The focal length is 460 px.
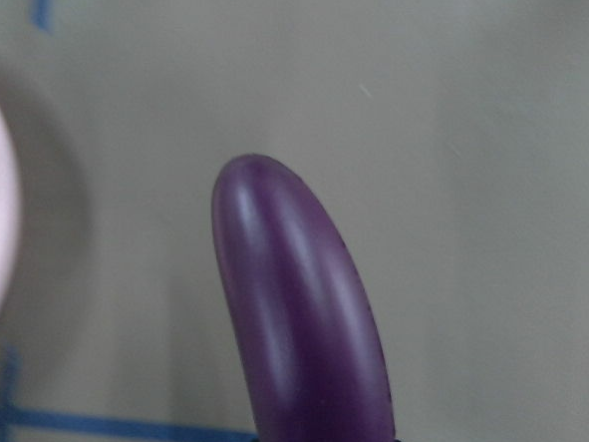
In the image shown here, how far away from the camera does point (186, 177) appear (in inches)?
10.05

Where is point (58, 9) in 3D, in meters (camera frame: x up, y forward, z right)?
(0.119, 0.258, -0.133)

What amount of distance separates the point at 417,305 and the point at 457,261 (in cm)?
3.3

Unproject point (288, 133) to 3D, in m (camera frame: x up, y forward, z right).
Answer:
(0.049, 0.259, -0.003)

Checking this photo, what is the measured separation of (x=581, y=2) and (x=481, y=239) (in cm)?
15.1

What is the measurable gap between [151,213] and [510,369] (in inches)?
8.46

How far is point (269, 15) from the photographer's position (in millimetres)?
262

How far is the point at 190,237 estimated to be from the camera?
25.3cm

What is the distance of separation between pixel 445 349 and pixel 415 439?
0.168 feet

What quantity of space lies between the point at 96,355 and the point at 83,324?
1.8 cm

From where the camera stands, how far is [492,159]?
0.261 meters

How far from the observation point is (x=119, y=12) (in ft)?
0.851

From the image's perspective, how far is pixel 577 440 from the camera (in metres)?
0.255

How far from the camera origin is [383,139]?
0.855 ft

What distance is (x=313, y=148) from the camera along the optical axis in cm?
25.9

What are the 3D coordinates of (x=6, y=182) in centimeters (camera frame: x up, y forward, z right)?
(2.0, 23.5, -14.6)

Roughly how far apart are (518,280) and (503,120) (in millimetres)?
91

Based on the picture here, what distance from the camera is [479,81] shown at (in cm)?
26.3
